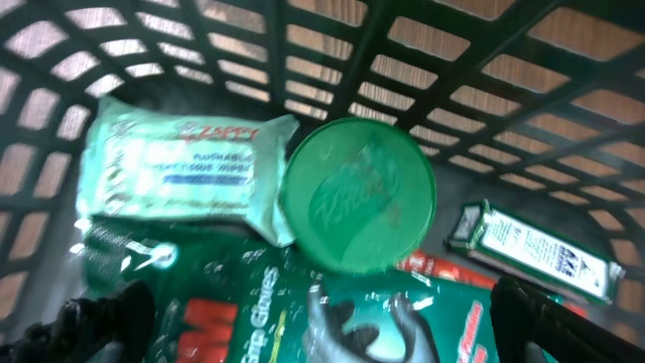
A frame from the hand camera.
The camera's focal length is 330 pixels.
### With only leftward moves allowed in the camera's view, which of the round green lid or the packet seen at (175, 167) should be moved to close the gap between them?
the round green lid

### If I put my fingers on the right side of the packet seen at (175, 167), from the camera's view, are they between the packet seen at (175, 167) and the round green lid?
yes

